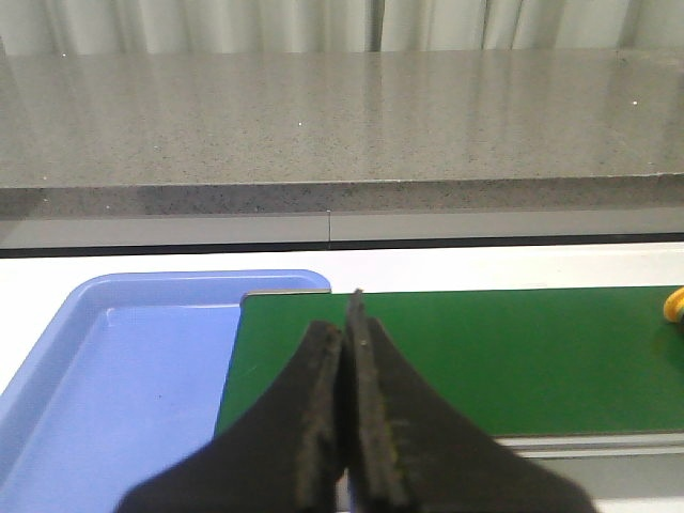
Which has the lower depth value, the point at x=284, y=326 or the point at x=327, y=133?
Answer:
The point at x=284, y=326
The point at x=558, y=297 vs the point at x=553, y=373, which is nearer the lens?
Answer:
The point at x=553, y=373
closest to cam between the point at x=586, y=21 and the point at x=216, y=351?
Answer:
The point at x=216, y=351
